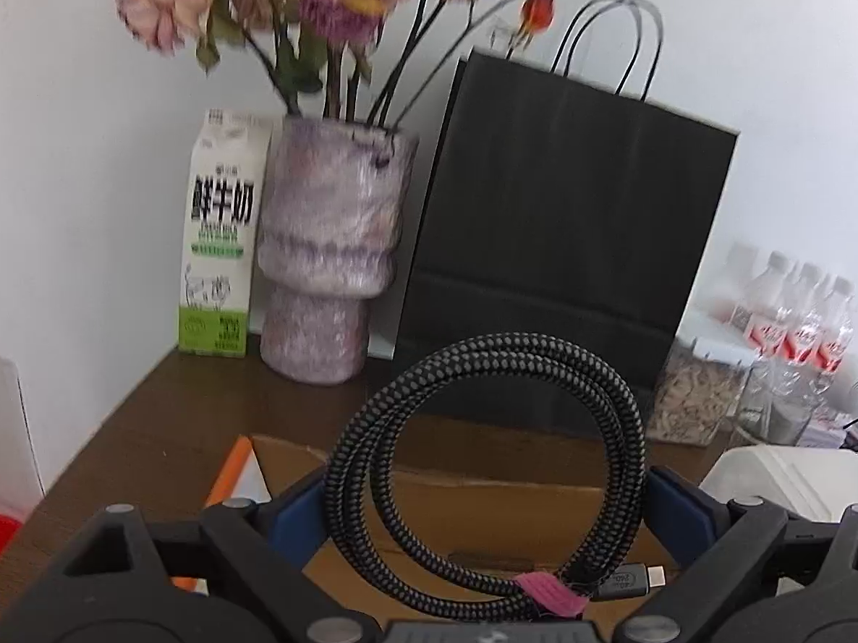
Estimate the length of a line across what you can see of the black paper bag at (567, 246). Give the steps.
Real size ≈ 25.3 cm
Edge pixels: (424, 208), (693, 280)
Apparent size = sqrt((693 - 424)^2 + (280 - 208)^2) = 278 px
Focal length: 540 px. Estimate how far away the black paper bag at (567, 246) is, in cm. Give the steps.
Depth = focal length * real size / apparent size = 540 * 25.3 / 278 = 49.1 cm
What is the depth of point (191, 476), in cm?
33.8
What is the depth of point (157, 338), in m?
0.581
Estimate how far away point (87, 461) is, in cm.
30.6
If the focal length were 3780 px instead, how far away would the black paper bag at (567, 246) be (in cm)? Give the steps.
Depth = focal length * real size / apparent size = 3780 * 25.3 / 278 = 344.0 cm
